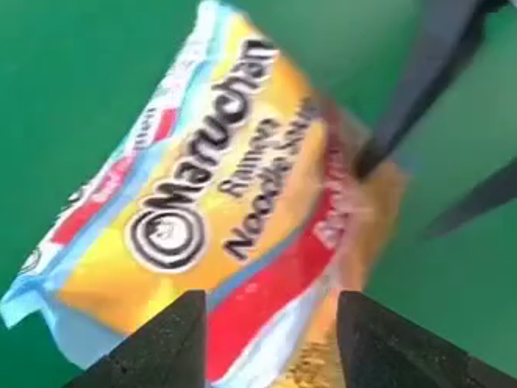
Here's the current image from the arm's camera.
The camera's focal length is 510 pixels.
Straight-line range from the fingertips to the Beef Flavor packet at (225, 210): 5.9 cm.
